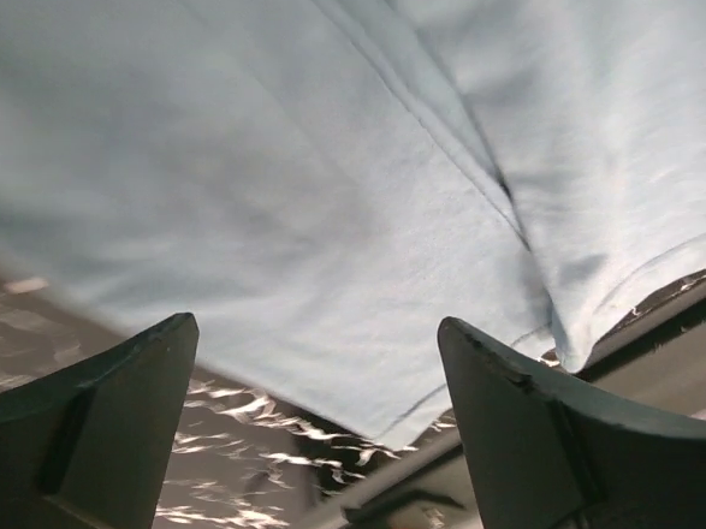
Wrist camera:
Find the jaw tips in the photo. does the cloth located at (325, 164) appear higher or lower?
higher
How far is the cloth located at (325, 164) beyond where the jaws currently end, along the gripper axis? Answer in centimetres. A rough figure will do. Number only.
5
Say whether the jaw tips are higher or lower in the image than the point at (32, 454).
higher
